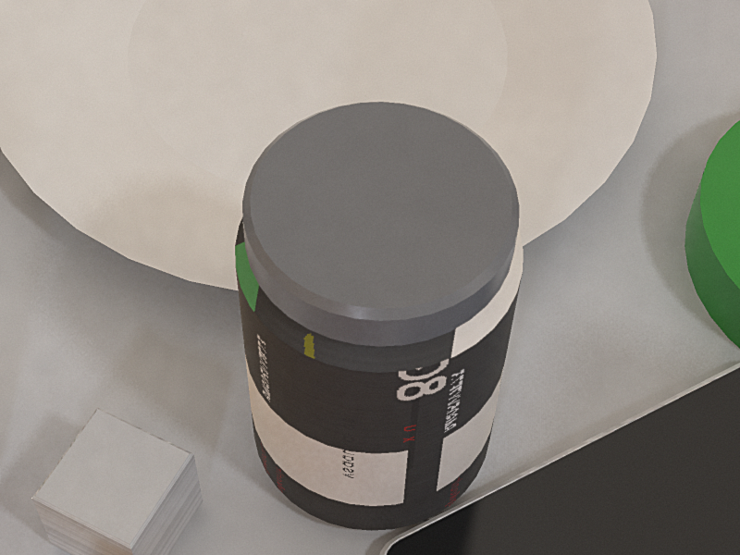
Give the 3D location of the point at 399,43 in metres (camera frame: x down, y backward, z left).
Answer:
(-0.089, -0.507, -0.011)

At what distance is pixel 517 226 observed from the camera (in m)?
0.321

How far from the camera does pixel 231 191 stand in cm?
46.3

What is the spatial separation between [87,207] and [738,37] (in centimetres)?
25.7

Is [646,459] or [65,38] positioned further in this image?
[65,38]

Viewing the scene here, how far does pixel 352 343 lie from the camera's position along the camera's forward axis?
12.36 inches

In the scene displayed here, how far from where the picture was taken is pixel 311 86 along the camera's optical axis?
49.4 centimetres

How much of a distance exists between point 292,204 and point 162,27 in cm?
21.3

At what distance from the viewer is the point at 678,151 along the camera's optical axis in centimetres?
48.5

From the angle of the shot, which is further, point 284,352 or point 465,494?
point 465,494

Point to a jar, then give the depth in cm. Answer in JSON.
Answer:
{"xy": [376, 309], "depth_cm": 30.4}

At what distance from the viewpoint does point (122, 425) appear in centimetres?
38.0

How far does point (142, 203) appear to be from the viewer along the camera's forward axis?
45.0cm

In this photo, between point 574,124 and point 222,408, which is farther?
point 574,124

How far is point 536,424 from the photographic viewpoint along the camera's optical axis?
41.9 cm

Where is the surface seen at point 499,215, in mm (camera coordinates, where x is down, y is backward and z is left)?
(-15, -320, -31)

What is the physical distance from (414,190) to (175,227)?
0.141m
